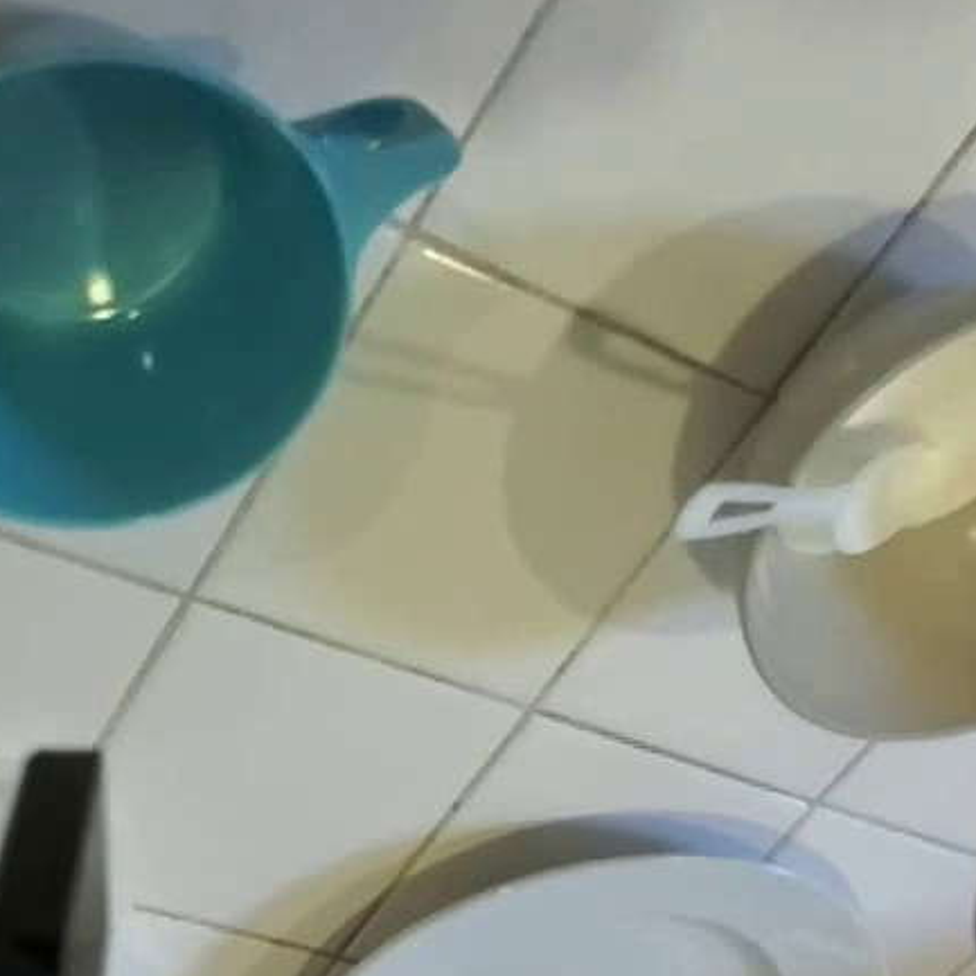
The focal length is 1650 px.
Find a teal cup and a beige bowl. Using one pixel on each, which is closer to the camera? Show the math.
Teal cup: at (91, 269), depth: about 35.9 cm
Beige bowl: at (923, 636), depth: about 42.6 cm
Comparison: 35.9 < 42.6
Closer to the camera: teal cup
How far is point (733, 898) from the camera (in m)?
0.51
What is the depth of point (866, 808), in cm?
52.4
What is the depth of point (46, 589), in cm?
42.0
